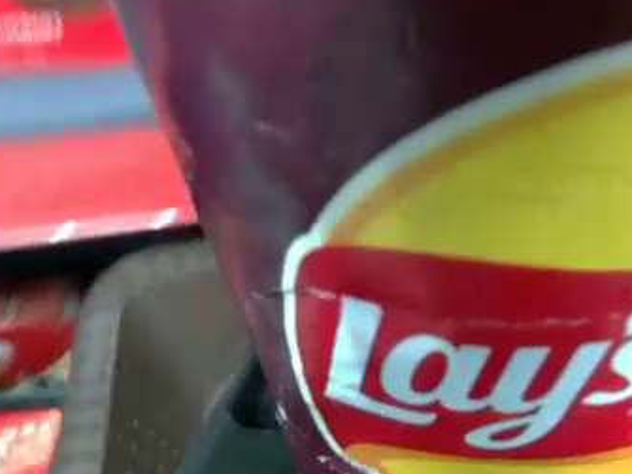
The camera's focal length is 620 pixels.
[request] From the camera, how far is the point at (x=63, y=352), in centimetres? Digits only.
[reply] 58.9
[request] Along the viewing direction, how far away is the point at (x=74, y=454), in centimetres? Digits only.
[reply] 23.7
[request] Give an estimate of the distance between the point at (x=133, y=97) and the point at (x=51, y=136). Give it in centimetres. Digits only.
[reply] 3.1
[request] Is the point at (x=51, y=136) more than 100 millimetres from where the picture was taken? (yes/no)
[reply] yes
